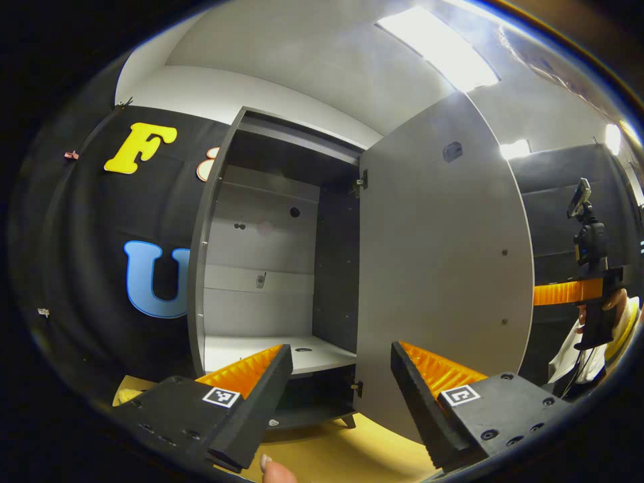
Q: Can you tell if point (179, 239) is closer to the camera than point (374, 82)? Reply YES or NO.
A: YES
Q: I'd like the distance from the camera to point (265, 223). Use m.
A: 0.691
Q: Point (415, 134) and point (323, 202): which is further from the camera?
A: point (323, 202)
Q: Please estimate how far point (179, 239) lies from point (265, 223). Use m.
A: 0.368
